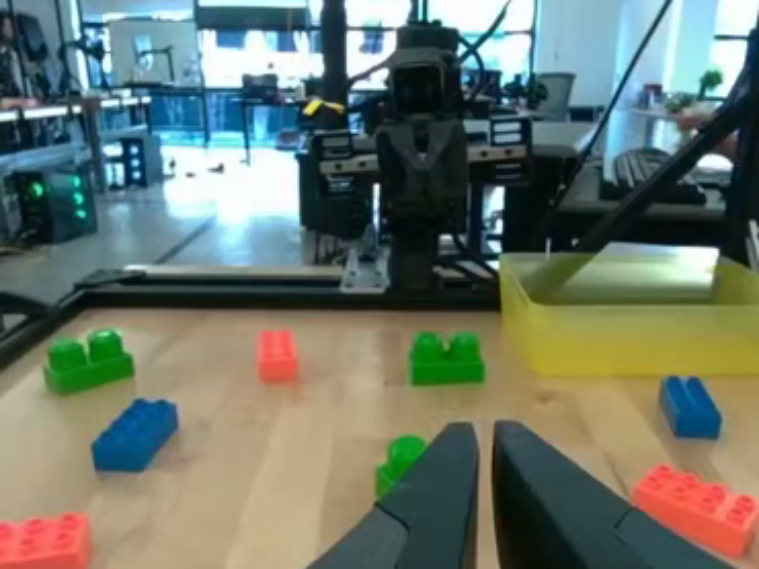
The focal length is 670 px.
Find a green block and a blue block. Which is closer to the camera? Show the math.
Green block: pixel (78, 370), depth ≈ 53.4 cm
Blue block: pixel (138, 432), depth ≈ 44.1 cm
Comparison: 44.1 < 53.4
Closer: blue block
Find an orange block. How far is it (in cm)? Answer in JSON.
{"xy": [704, 512], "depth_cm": 37.0}
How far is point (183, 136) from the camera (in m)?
4.859
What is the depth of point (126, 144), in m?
4.720
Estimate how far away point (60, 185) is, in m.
4.070
